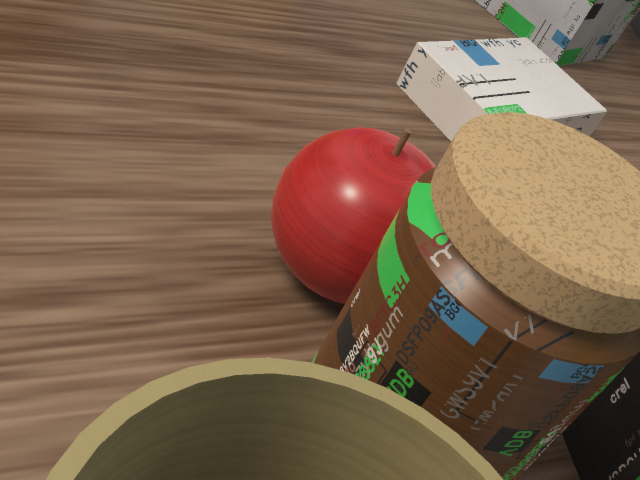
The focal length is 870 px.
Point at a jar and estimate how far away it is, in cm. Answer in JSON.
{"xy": [502, 287], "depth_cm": 18.0}
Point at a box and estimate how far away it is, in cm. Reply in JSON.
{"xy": [493, 84], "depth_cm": 43.4}
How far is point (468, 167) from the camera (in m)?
0.185
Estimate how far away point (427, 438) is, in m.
0.137
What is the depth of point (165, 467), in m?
0.137
